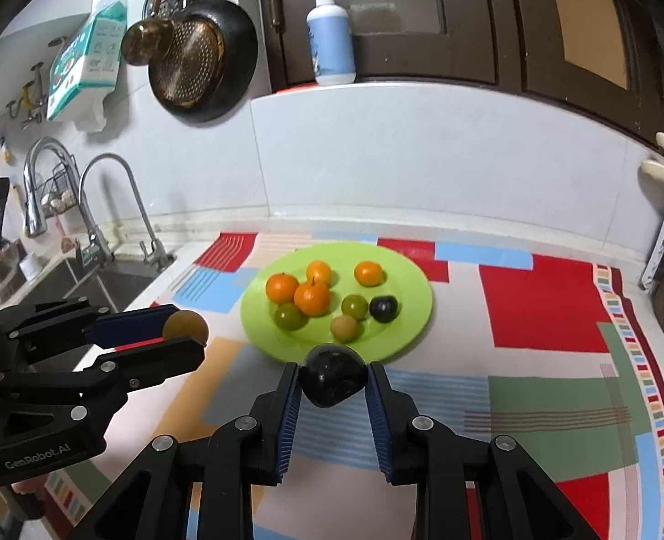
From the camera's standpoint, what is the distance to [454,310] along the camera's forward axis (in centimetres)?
30.0

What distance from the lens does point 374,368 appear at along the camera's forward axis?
103mm

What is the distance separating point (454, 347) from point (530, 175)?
0.269 m

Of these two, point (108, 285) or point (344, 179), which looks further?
point (108, 285)

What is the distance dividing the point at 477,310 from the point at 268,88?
0.458m

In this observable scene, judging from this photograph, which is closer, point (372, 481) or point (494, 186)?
point (372, 481)

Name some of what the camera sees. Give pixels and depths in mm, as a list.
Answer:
- green plate [415, 309]: 287 mm
- dark plum [332, 381]: 99 mm
- colourful patchwork mat [539, 309]: 280 mm

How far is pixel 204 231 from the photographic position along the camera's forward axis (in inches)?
20.39

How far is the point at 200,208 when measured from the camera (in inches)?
20.08

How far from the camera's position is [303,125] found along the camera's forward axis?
370 mm

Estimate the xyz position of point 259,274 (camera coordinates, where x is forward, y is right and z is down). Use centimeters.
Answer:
(36.2, -9.5, 0.6)

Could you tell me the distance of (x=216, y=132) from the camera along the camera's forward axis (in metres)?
0.407

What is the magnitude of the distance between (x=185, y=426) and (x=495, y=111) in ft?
1.643

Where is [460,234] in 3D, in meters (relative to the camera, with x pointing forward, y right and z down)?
(0.378, 0.187, -0.055)

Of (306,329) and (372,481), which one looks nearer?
(372,481)

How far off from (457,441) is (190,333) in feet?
0.418

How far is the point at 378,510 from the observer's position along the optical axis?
13.9 centimetres

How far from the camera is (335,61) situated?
0.311 m
